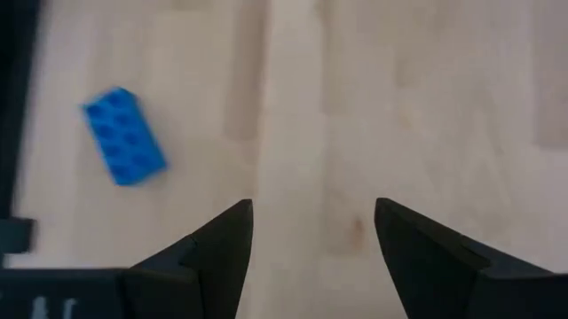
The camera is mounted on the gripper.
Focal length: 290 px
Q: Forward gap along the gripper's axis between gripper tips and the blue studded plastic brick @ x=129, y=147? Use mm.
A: 88 millimetres
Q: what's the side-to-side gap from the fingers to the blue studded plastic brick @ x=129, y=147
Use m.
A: 0.116 metres to the left
